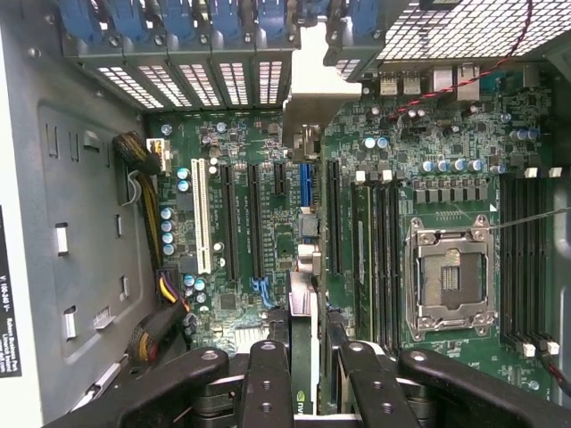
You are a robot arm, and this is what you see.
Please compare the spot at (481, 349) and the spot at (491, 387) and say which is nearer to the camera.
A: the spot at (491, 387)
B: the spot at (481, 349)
A
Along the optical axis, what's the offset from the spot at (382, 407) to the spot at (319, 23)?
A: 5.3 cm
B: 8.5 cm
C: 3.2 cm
B
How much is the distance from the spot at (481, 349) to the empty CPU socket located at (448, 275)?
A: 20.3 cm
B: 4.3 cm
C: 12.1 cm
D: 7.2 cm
D
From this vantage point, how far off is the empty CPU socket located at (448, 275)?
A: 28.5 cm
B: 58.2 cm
A
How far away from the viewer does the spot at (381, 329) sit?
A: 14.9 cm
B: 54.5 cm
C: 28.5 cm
C
